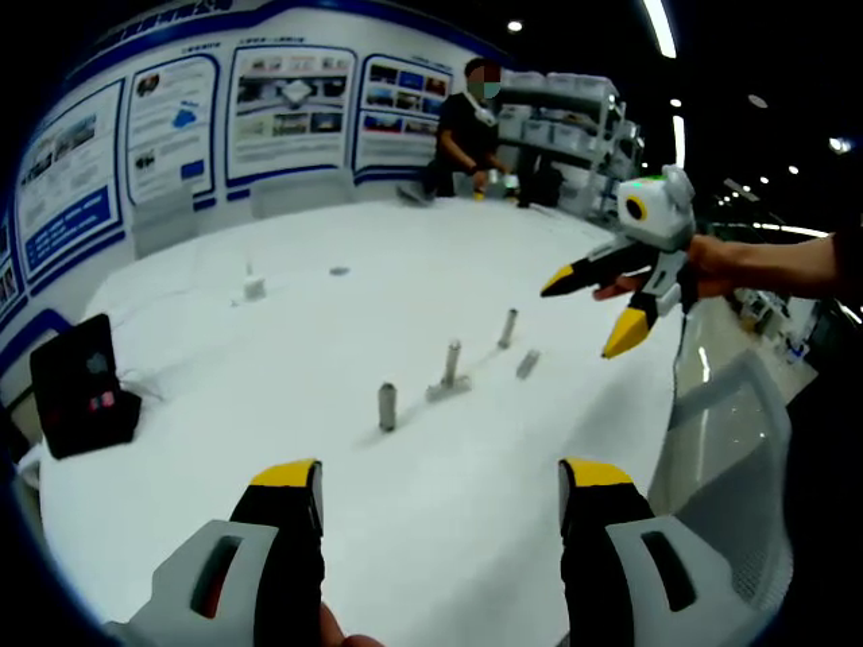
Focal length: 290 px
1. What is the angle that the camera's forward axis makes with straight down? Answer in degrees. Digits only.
56
